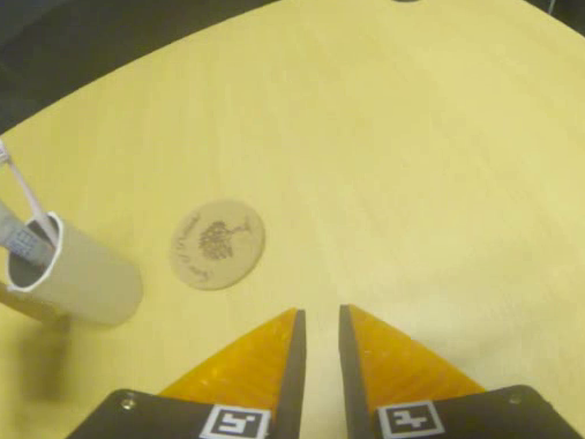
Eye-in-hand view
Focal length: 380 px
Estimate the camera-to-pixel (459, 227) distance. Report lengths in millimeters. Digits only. 252
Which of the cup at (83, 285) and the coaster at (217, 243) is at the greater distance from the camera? coaster
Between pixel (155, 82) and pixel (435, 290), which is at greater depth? pixel (155, 82)
